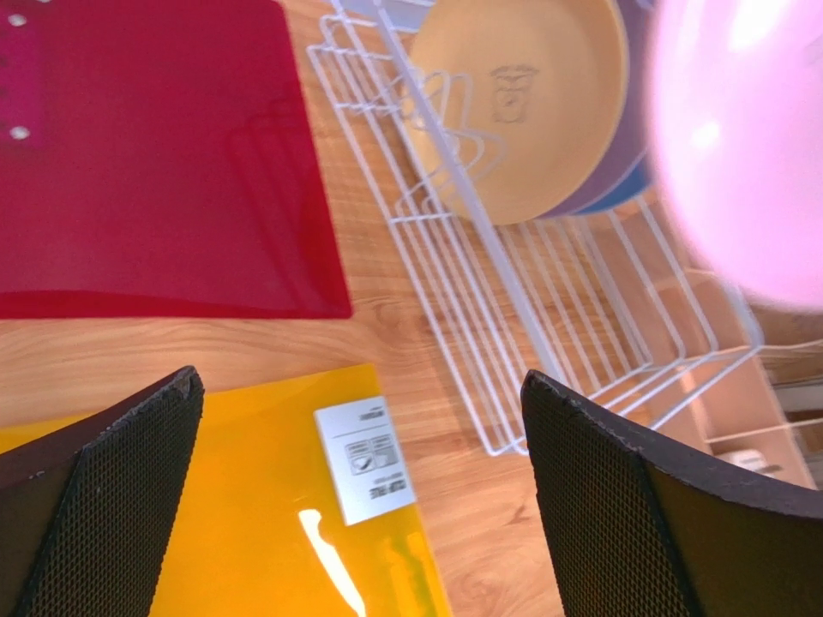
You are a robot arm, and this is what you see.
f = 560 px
Question: How far apart sideways are the gripper tips and the yellow folder, and in what direction? Roughly is fine.
Answer: 5 cm to the left

Question: How far forward, along the gripper's axis, is the yellow folder from the tips of the jaws? Roughly is fine.
Answer: ~1 cm

